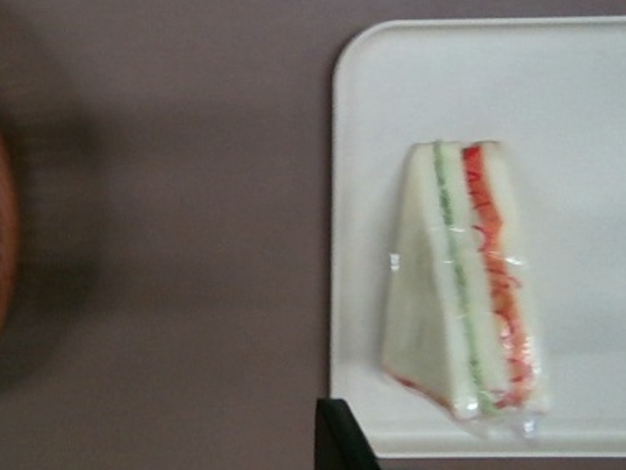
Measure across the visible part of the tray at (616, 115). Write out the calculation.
True size ≈ 26.7 cm
Opposite edges: (538, 20), (538, 454)
Size in pixels = 454 - 20 = 434 px
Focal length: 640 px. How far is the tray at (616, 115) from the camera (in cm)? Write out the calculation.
Depth = focal length * true size / size in pixels = 640 * 26.7 / 434 = 39.4 cm
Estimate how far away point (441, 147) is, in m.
0.36
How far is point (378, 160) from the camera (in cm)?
36.8
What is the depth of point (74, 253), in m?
0.39
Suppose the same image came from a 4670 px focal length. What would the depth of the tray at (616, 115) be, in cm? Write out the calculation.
Depth = focal length * true size / size in pixels = 4670 * 26.7 / 434 = 287.3 cm
